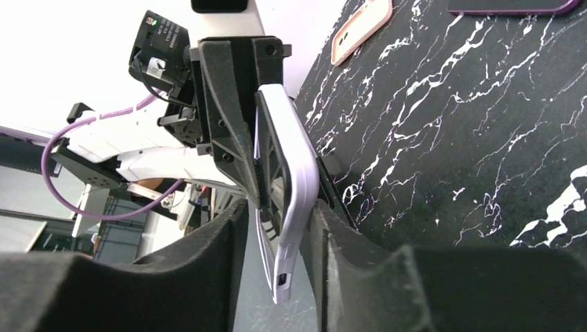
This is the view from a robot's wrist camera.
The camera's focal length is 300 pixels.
(1) is pixel 225,54 nearer to camera compared to pixel 518,48
(Y/N)
Solution: Y.
(2) Kindly provide the distance between pixel 225,54 and pixel 477,71. Report lengths in inches.
Solution: Approx. 10.2 inches.
(3) Given pixel 477,71 and pixel 148,177, return the one farther from the camera.
Solution: Pixel 148,177.
(4) Taking pixel 558,79 as the closer one, how much farther is pixel 432,162 in inches?
Solution: Approx. 3.5 inches.
